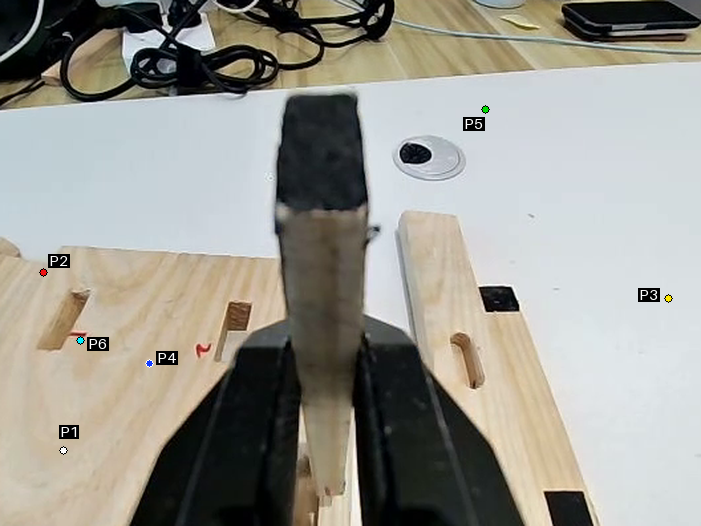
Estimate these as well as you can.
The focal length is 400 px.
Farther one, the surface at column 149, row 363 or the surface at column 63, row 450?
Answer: The surface at column 149, row 363
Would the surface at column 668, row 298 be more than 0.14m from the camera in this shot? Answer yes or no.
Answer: Yes
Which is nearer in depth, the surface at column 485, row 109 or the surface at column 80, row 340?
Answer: The surface at column 80, row 340
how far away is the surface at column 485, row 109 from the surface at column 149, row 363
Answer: ~0.358m
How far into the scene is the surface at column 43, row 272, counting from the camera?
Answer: ~0.215m
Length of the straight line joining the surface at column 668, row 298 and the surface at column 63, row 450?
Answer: ~0.335m
